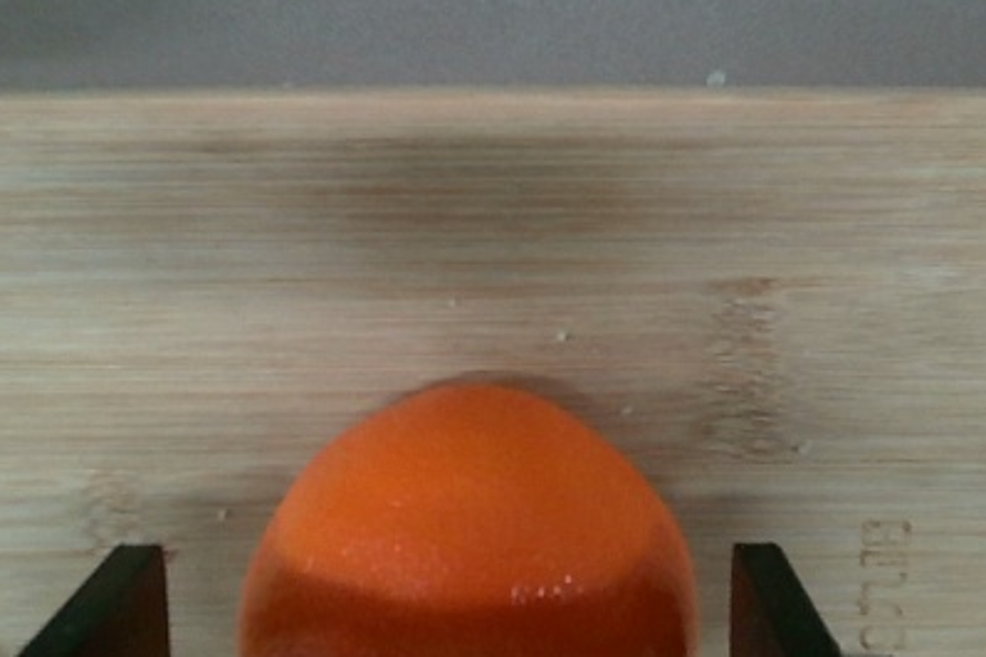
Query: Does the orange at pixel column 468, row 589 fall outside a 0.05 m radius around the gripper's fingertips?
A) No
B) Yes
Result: A)
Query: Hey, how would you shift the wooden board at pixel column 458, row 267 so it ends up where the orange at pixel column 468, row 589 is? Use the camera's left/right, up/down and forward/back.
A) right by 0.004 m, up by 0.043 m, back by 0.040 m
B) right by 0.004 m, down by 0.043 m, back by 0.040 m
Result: B)
